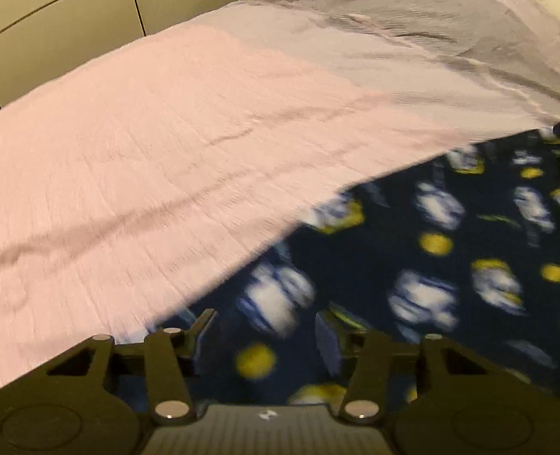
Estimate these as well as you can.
How much more depth does the bed cover at pixel (144, 156) have than point (528, 344)?
Answer: 16.7 centimeters.
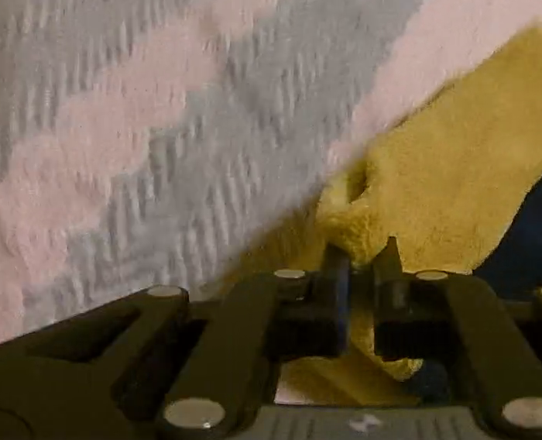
How much more depth does point (26, 65) have than point (536, 378)?
Answer: 13.7 centimeters.
